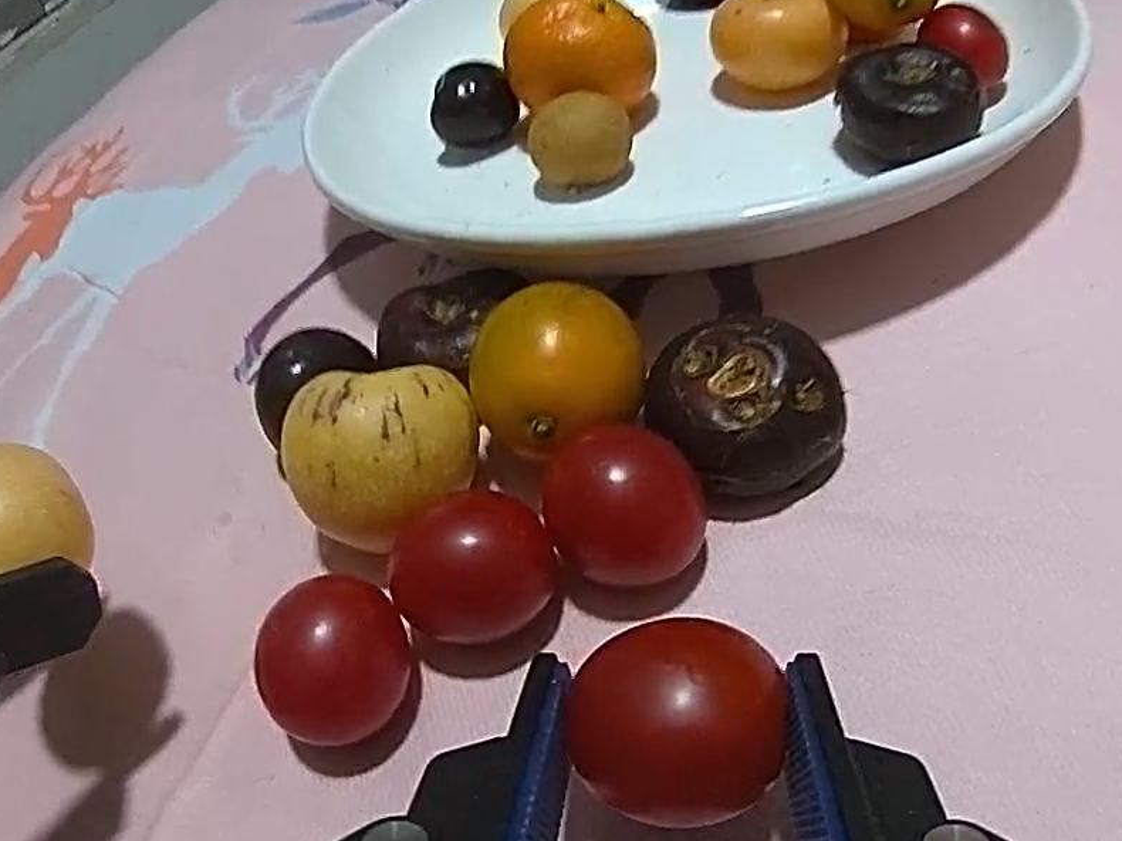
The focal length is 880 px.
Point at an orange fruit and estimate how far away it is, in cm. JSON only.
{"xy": [558, 360], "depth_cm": 16.6}
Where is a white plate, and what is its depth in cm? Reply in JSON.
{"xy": [700, 142], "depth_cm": 25.1}
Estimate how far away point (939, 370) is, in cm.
18.9
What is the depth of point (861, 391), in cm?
18.9
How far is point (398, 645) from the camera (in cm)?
14.9
